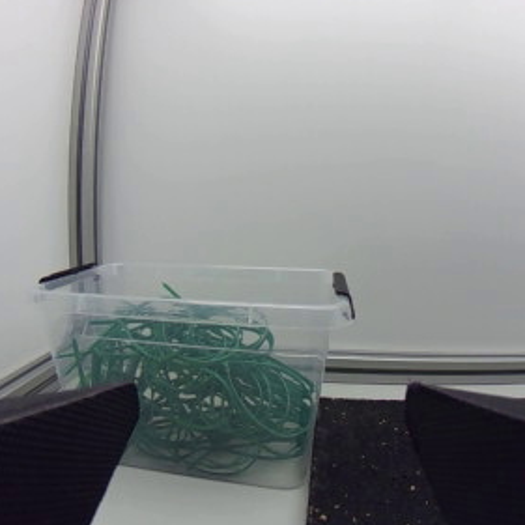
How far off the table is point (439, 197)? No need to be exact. 11 in.
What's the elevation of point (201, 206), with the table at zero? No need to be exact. 10 in.
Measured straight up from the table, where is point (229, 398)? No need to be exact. 4 in.
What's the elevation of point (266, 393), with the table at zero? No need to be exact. 4 in.
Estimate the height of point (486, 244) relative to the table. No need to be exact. 8 in.
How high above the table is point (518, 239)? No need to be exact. 8 in.
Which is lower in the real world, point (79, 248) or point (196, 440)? Point (196, 440).
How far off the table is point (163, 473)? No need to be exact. 0 in.
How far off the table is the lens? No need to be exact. 10 in.
